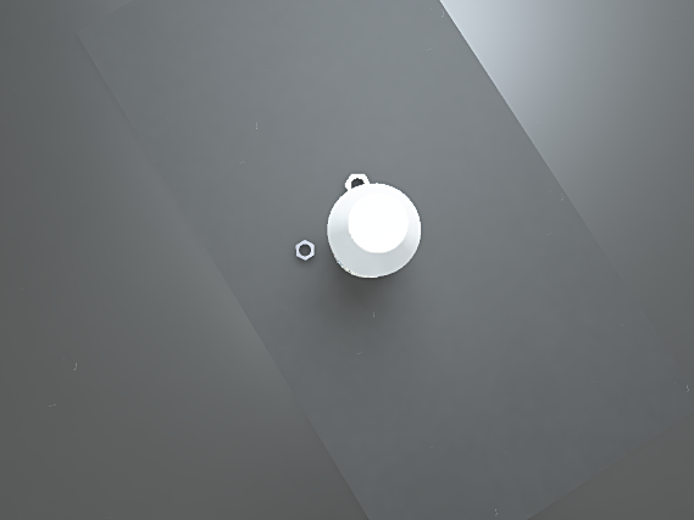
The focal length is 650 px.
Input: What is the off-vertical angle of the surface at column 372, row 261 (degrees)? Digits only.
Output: 26
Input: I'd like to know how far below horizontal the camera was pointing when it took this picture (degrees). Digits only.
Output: 88
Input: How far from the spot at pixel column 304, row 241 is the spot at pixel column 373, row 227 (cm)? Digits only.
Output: 14
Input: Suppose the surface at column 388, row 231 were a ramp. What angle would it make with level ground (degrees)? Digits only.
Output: 0
